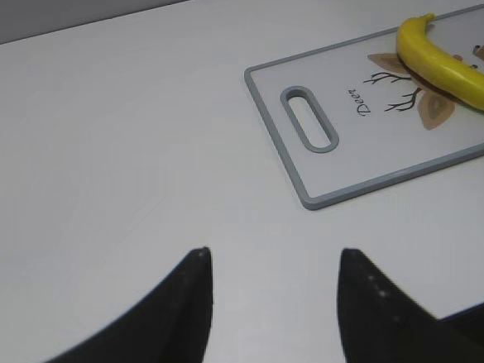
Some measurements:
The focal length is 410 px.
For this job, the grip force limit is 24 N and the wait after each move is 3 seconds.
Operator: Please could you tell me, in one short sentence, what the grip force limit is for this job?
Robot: The grip force limit is 24 N.
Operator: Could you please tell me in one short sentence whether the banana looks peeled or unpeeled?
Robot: The banana looks unpeeled.
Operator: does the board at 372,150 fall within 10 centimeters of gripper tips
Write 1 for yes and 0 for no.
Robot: 0
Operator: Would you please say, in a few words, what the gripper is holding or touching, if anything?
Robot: Nothing at all
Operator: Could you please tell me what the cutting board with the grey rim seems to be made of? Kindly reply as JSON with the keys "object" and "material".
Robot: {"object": "cutting board", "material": "plastic"}
